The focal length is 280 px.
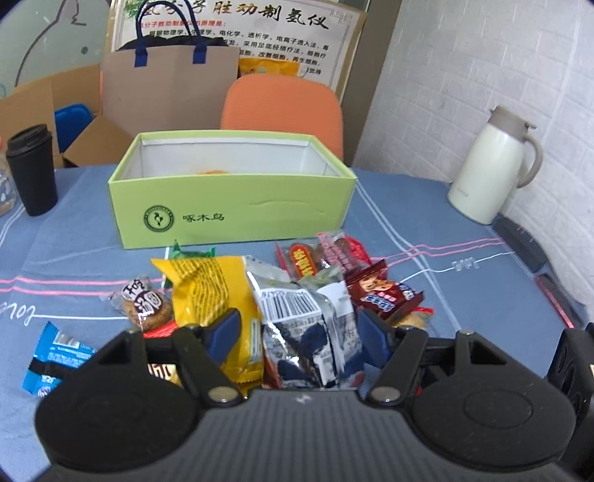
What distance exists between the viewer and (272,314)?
14.0cm

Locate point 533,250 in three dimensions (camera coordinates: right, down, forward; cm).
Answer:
(48.9, 0.8, 44.5)

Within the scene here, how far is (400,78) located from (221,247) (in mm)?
965

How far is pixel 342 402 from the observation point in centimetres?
5.8

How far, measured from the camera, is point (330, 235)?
0.320 m

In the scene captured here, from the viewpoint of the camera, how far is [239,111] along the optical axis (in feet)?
2.165

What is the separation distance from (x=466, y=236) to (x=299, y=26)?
920 millimetres

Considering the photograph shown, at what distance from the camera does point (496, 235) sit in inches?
20.13

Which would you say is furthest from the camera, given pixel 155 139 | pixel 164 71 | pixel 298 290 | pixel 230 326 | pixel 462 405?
pixel 164 71

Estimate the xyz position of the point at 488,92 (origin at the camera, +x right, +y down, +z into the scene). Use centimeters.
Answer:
(48.7, -41.1, 53.2)

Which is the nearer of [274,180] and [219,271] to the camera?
[219,271]

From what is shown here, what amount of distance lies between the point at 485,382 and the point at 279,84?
79.2 cm

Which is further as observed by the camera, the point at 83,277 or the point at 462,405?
the point at 83,277

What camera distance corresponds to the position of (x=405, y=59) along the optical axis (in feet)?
2.679

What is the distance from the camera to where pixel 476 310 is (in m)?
0.317

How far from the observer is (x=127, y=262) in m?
0.261

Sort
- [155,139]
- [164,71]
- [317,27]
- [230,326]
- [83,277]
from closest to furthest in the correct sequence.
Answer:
[230,326] → [83,277] → [155,139] → [164,71] → [317,27]

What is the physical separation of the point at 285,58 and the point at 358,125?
1.461 ft

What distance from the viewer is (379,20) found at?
2.639 feet

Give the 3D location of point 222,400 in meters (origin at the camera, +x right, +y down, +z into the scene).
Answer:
(-0.020, 0.037, 0.057)

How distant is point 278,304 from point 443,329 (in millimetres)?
229

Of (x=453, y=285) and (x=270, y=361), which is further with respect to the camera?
(x=453, y=285)

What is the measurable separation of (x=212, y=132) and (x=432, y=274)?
373 mm
